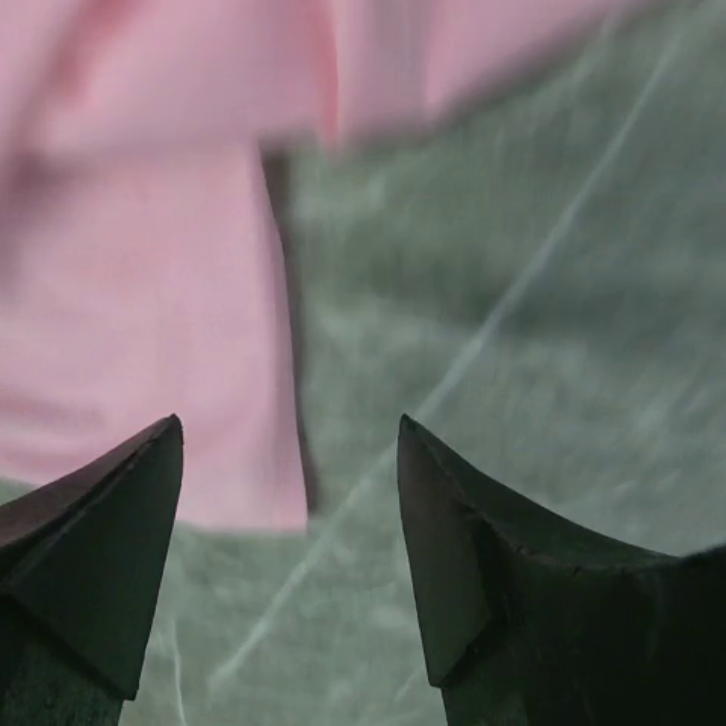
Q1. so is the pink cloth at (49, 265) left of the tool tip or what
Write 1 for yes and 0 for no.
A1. 1

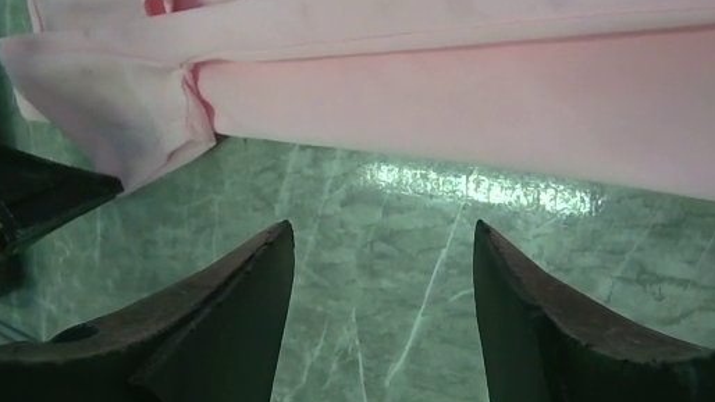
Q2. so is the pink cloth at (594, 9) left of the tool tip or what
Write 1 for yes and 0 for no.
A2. 0

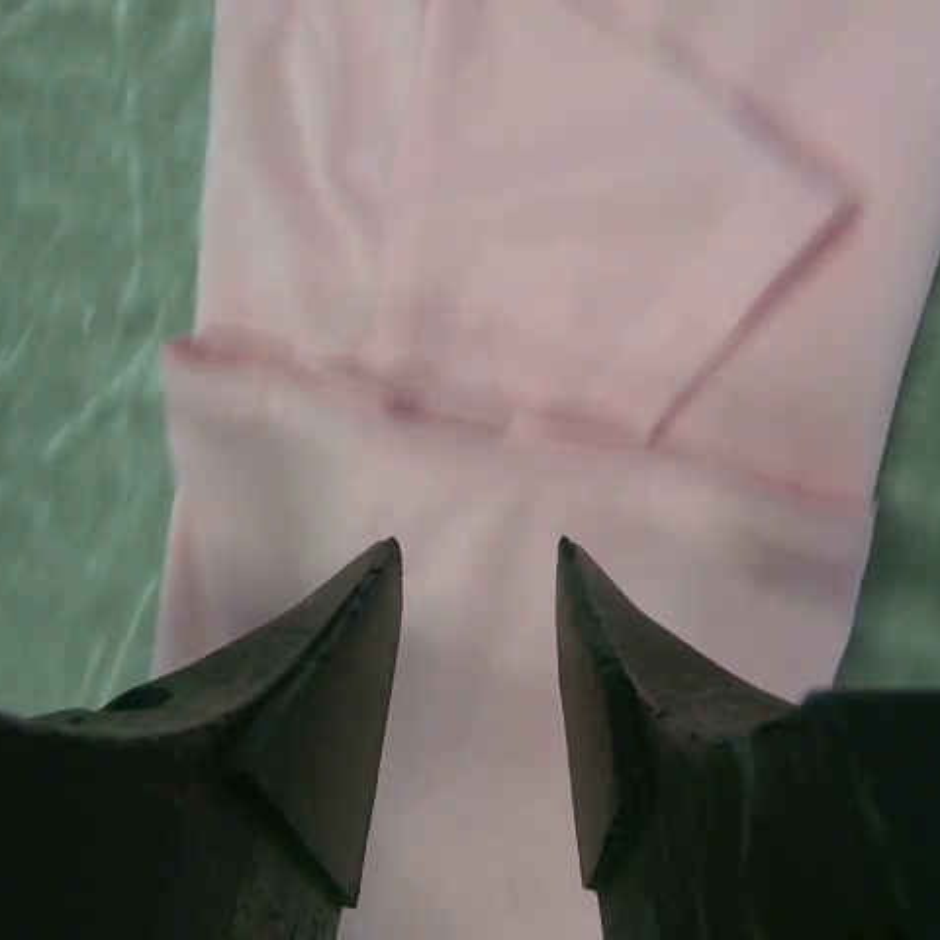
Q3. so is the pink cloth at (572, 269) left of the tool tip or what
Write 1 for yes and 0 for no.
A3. 0

